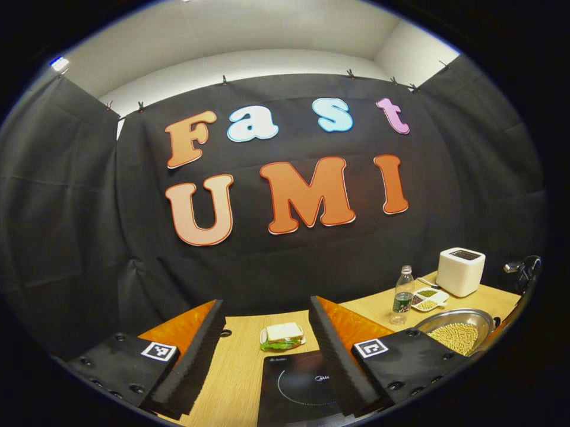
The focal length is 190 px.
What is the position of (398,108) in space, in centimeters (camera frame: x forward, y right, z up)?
(81.2, 72.1, 70.8)

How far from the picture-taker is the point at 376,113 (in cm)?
78.9

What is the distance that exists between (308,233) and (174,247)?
547 millimetres

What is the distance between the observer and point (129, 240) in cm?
59.0

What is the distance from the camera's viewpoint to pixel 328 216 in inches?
27.95

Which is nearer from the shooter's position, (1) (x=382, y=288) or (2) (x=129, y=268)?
(2) (x=129, y=268)

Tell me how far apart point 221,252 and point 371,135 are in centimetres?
89.5

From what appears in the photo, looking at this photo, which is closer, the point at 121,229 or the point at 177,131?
the point at 121,229

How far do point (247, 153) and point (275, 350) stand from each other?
80.7 centimetres

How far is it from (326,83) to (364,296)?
1.301 meters

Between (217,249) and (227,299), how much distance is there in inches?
10.64

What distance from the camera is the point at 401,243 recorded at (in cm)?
75.9

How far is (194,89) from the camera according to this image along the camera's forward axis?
2.752 feet

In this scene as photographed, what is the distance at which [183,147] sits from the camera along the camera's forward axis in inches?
28.31

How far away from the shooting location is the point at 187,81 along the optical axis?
1.437 metres

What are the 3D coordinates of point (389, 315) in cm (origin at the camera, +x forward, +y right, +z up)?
(48.2, 37.4, -38.9)

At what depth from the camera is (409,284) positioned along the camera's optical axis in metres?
0.432

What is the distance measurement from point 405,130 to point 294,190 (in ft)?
2.497

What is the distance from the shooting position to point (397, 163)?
28.86 inches

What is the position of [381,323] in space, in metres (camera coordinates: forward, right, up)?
(0.454, 0.332, -0.398)

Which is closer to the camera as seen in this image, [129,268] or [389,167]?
[129,268]
